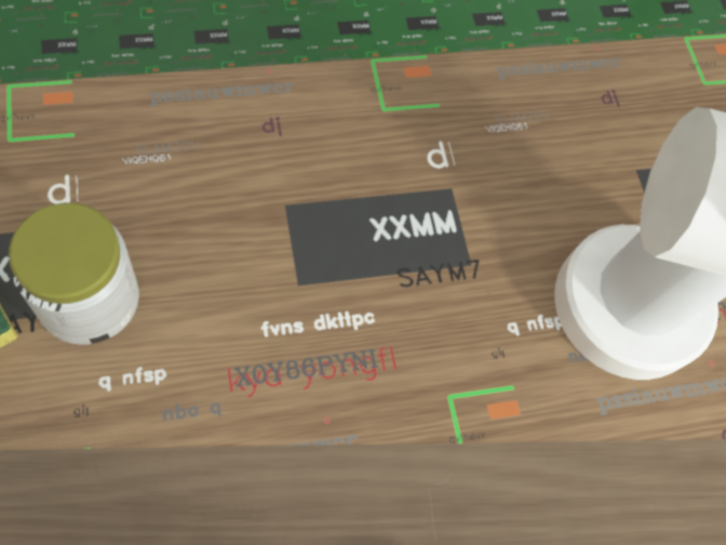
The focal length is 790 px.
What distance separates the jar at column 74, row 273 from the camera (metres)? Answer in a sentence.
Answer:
The distance between the lens and the jar at column 74, row 273 is 0.544 meters.
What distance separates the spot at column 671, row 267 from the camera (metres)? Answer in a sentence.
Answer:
The distance between the lens and the spot at column 671, row 267 is 0.572 meters.
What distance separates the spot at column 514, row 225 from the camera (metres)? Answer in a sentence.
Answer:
The distance between the lens and the spot at column 514, row 225 is 0.725 meters.
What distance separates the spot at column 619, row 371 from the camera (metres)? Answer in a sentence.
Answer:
The distance between the lens and the spot at column 619, row 371 is 0.667 meters.
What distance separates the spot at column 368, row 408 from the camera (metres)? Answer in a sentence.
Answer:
The distance between the lens and the spot at column 368, row 408 is 0.637 meters.
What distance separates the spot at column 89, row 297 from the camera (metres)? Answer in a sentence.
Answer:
The distance between the lens and the spot at column 89, row 297 is 0.552 meters.
